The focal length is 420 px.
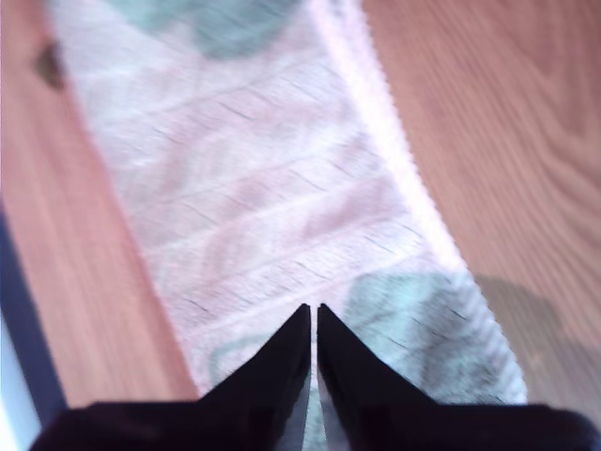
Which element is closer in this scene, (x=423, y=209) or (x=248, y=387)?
(x=248, y=387)

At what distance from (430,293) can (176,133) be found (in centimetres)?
14.6

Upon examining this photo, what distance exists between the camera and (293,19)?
0.208 meters

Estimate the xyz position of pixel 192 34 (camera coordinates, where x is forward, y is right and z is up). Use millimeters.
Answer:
(208, -55, 94)

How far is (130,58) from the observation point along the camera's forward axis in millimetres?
209

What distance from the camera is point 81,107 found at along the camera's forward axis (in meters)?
0.210

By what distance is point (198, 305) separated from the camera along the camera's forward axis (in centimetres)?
20.6

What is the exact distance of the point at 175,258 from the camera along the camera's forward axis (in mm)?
207

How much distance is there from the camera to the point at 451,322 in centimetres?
20.6

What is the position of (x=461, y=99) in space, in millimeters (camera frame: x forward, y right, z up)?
(210, 76, 63)

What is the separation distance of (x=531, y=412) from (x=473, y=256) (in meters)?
0.160

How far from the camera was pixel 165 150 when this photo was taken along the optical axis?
20.8 cm

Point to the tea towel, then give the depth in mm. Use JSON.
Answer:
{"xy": [264, 208], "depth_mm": 205}

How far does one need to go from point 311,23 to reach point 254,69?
3.5 cm

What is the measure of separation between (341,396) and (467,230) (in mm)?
144

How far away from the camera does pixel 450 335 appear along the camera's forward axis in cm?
20.6

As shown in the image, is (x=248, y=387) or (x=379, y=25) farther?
(x=379, y=25)
